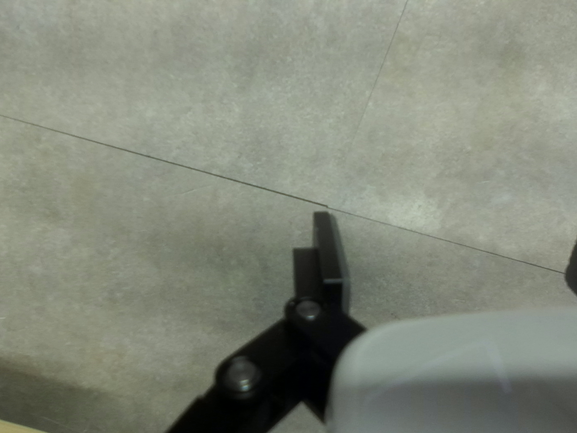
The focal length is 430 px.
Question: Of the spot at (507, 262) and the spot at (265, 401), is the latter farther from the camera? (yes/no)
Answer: No

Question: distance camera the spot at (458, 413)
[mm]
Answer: 64 millimeters

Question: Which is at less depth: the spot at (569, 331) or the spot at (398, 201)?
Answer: The spot at (569, 331)

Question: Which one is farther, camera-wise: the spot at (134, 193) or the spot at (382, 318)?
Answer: The spot at (382, 318)

